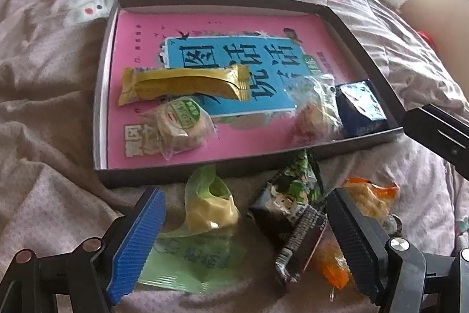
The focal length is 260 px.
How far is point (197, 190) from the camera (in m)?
0.166
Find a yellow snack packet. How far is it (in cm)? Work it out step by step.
Pixel: (229, 82)
Endpoints: (122, 86), (249, 81)
Span in pixels = sqrt((249 - 122)**2 + (86 - 81)**2) = 127 px
True span ~ 11.6 cm
Depth = focal length * true span / span in pixels = 260 * 11.6 / 127 = 23.7 cm
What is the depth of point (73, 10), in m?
0.259
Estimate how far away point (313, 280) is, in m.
0.164
